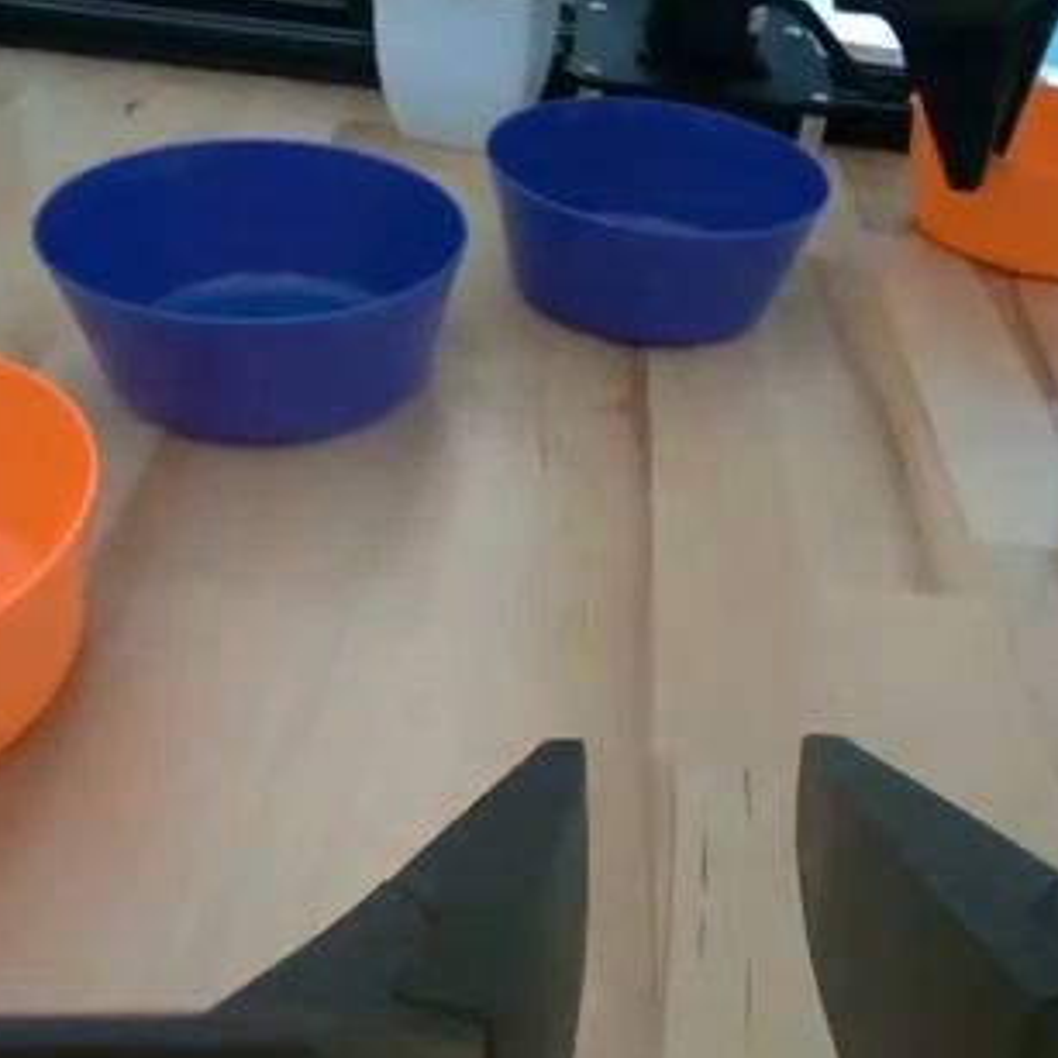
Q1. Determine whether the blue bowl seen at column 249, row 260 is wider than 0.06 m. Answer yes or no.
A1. Yes.

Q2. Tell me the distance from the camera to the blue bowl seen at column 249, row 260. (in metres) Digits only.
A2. 0.374

